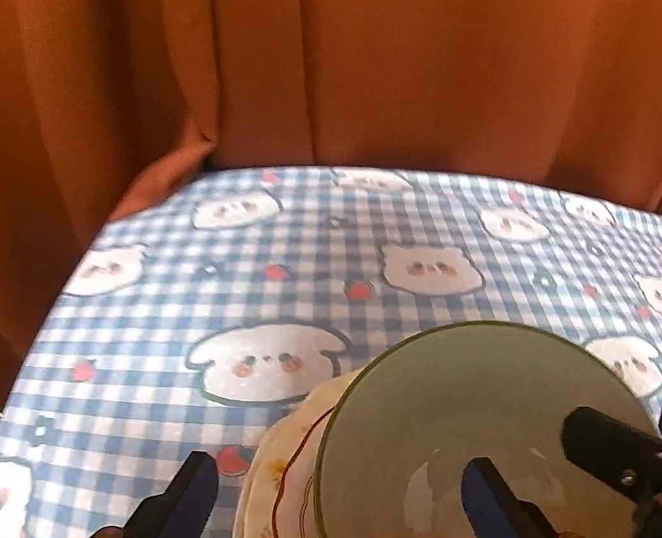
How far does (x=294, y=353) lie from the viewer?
292 millimetres

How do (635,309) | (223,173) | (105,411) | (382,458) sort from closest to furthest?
(382,458), (105,411), (635,309), (223,173)

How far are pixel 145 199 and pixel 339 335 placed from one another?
1.016ft

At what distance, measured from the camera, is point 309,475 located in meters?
0.176

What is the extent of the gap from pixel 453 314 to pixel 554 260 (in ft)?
0.587

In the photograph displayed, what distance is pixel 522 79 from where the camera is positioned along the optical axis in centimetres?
43.3

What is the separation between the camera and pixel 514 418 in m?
0.136

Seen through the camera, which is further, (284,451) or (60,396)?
(60,396)

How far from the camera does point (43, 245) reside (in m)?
0.484

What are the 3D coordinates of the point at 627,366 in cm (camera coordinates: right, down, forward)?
(28.3, 7.6, 29.2)

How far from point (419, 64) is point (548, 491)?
0.462m

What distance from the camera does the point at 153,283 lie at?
1.156ft

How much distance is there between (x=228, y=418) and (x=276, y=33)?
15.55 inches

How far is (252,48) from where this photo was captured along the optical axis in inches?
15.57

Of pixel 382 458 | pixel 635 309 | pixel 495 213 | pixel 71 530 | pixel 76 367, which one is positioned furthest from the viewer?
pixel 495 213

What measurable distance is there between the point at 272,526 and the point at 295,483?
0.027m

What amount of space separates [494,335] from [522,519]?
0.267ft

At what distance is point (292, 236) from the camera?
16.13 inches

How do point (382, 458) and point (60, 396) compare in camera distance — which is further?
point (60, 396)

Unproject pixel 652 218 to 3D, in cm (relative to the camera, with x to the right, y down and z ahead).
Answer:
(54.9, -12.5, 51.9)

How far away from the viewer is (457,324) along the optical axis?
143 mm

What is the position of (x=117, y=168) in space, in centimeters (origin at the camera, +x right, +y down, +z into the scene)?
(-29.5, -15.6, 49.1)
